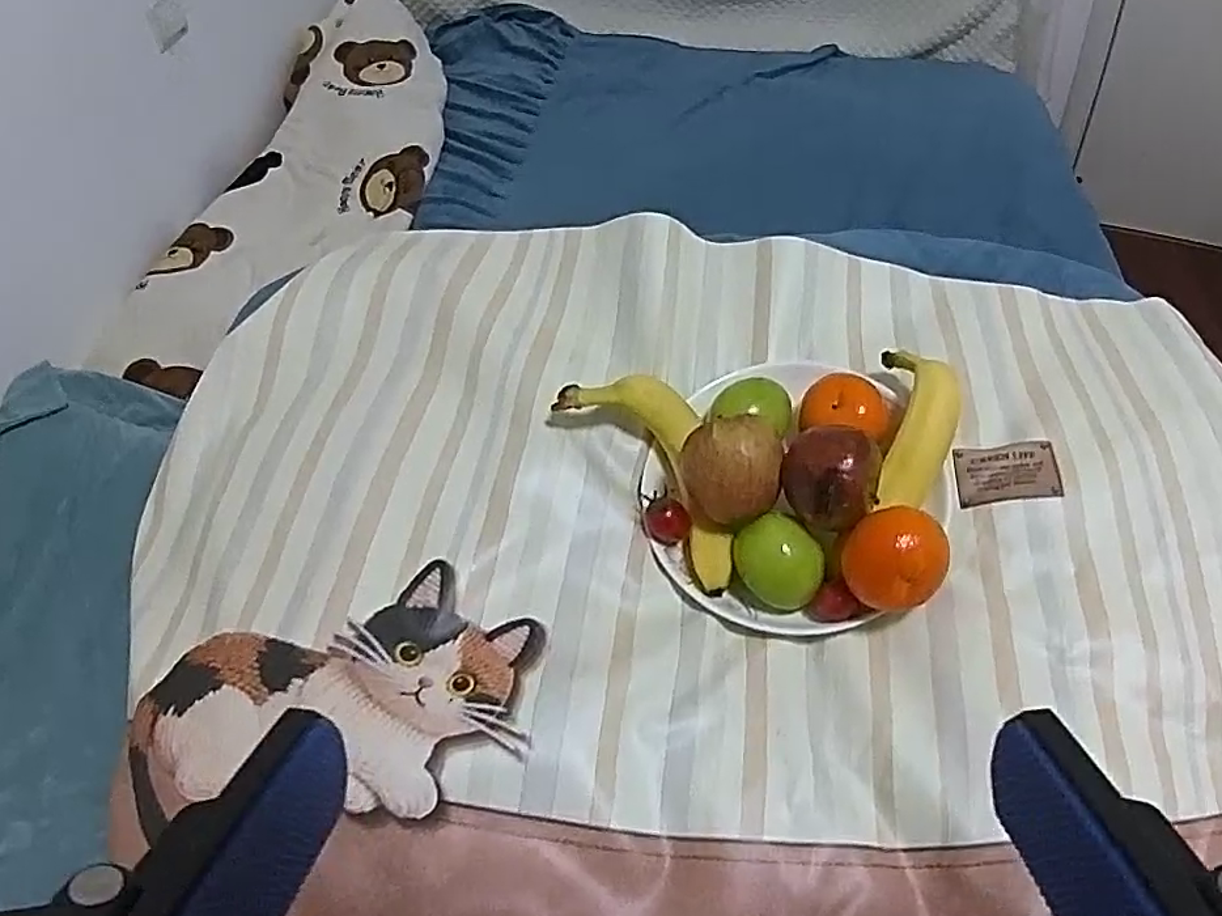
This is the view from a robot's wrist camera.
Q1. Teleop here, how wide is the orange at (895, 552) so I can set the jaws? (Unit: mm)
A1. 61 mm.

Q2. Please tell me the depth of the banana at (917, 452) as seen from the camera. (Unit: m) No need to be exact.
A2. 0.49 m.

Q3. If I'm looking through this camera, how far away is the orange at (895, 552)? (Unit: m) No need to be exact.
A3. 0.43 m.

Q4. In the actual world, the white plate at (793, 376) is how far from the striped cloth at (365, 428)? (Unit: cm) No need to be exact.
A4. 30 cm.

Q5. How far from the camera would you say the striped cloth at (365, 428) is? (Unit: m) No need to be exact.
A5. 0.53 m.

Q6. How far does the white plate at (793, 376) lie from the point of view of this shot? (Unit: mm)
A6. 562 mm.

